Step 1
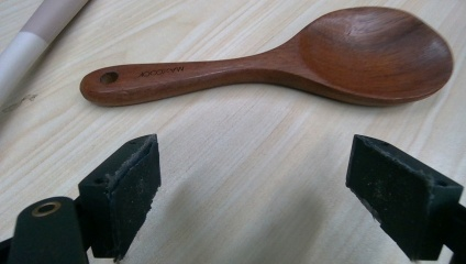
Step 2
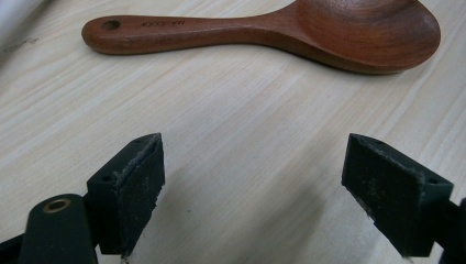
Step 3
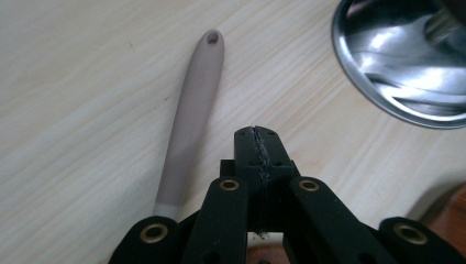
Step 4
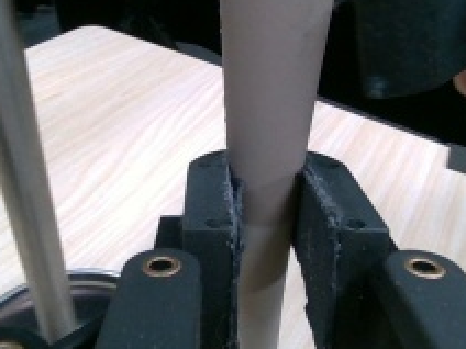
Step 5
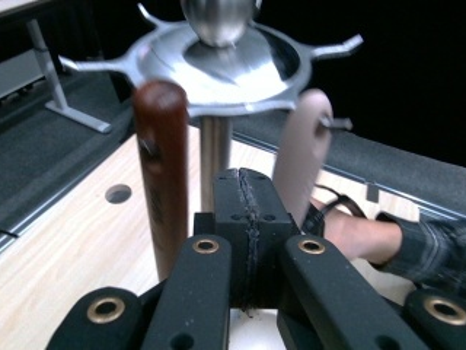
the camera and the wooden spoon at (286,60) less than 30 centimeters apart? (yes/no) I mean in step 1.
yes

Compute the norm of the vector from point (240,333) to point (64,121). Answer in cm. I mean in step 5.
178.7 centimeters

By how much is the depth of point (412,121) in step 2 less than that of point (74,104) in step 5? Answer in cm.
180.6 centimeters

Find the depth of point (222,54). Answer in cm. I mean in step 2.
14.7 centimeters

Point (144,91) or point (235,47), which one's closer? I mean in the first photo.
point (144,91)

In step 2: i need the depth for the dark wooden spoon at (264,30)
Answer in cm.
14.0 centimeters

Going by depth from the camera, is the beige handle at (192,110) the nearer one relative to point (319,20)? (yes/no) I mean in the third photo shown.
yes

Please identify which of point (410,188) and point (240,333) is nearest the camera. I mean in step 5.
point (240,333)

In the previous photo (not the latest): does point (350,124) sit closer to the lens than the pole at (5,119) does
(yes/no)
no

